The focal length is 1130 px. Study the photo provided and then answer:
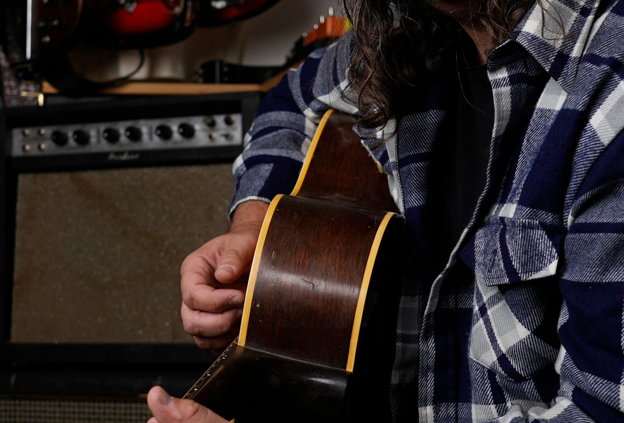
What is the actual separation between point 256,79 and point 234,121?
1.70 ft

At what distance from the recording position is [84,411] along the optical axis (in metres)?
1.84

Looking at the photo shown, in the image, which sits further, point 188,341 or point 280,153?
point 188,341

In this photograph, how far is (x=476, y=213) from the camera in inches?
38.9

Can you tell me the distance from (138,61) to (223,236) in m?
1.34

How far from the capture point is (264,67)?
2488mm

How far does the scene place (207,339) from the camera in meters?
1.24

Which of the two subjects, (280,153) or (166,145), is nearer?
(280,153)

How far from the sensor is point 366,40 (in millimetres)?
1229

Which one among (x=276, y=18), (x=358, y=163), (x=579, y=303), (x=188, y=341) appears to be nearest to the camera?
(x=579, y=303)

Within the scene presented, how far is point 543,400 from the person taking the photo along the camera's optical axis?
3.12 feet

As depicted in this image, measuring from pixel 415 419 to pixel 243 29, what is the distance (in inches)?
69.9

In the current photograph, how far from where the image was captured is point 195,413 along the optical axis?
31.1 inches

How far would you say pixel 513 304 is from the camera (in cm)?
95

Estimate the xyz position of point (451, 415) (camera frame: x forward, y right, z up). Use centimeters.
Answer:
(104, 13, -18)

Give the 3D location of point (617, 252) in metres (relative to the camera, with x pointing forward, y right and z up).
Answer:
(0.85, 0.23, -0.03)

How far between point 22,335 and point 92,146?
1.17ft

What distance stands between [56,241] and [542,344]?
1243mm

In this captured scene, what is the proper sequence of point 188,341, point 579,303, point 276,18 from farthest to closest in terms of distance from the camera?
point 276,18
point 188,341
point 579,303

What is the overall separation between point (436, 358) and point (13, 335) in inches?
45.2

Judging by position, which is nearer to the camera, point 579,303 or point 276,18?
point 579,303

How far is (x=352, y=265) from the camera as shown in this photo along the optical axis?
3.61ft

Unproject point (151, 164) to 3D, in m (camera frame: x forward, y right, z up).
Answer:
(1.97, -0.28, 0.08)
